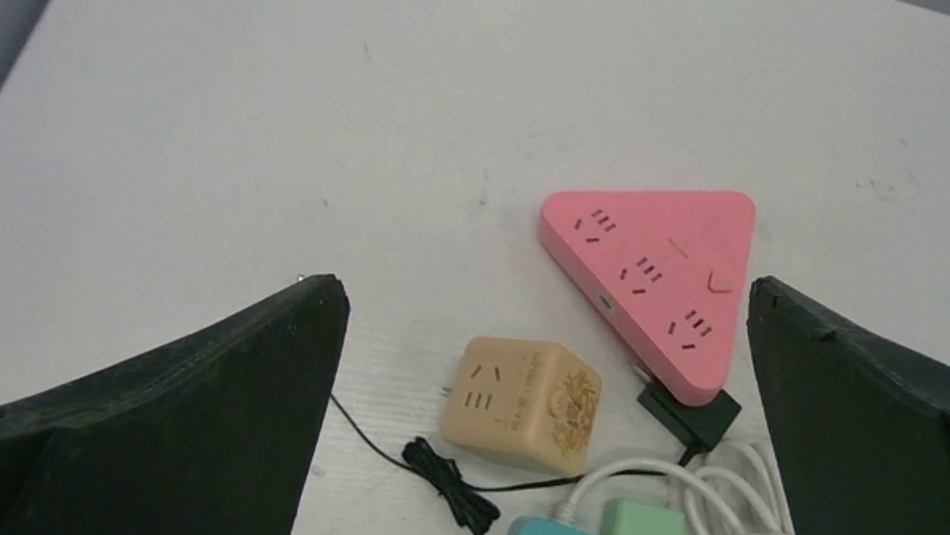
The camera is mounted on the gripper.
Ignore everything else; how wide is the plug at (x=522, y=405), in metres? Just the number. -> 0.074
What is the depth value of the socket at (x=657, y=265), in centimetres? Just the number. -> 40.6
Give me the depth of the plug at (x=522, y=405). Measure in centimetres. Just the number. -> 32.9
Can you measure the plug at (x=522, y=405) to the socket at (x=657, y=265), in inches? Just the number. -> 4.9
